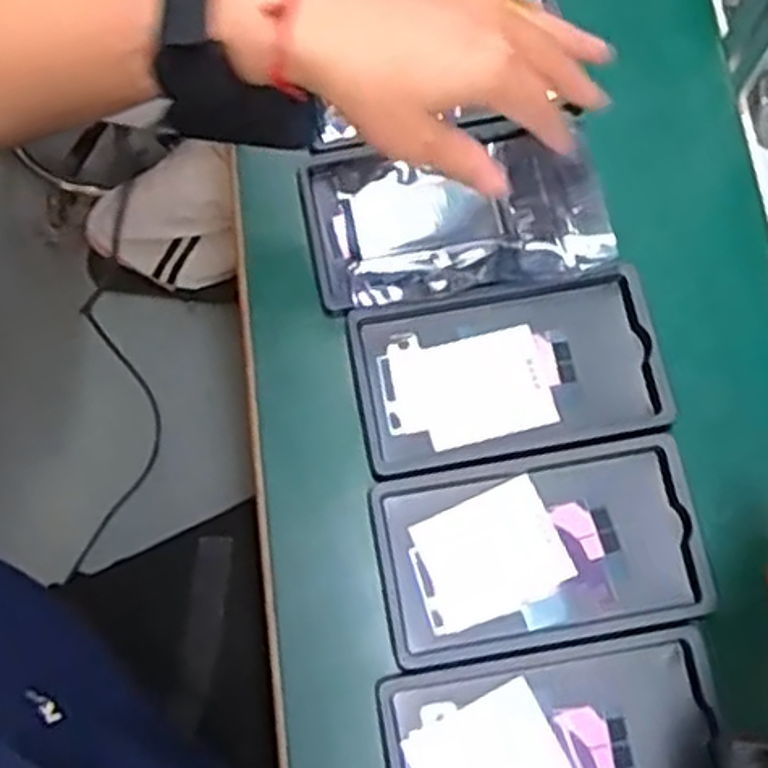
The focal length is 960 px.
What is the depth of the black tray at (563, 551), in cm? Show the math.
Edges: (383, 584), (697, 525)
True size ≈ 16.2 cm
Size in the image = sqrt((697 - 383)^2 + (584 - 525)^2) = 319 px
Depth = focal length * true size / size in the image = 960 * 16.2 / 319 = 48.8 cm
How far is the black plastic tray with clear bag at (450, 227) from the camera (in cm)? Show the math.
Edges: (311, 249), (602, 192)
True size ≈ 16.6 cm
Size in the image = sqrt((602 - 311)^2 + (249 - 192)^2) = 297 px
Depth = focal length * true size / size in the image = 960 * 16.6 / 297 = 53.7 cm
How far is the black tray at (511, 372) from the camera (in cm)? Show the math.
Edges: (358, 404), (657, 347)
True size ≈ 16.2 cm
Size in the image = sqrt((657 - 358)^2 + (404 - 347)^2) = 304 px
Depth = focal length * true size / size in the image = 960 * 16.2 / 304 = 51.2 cm
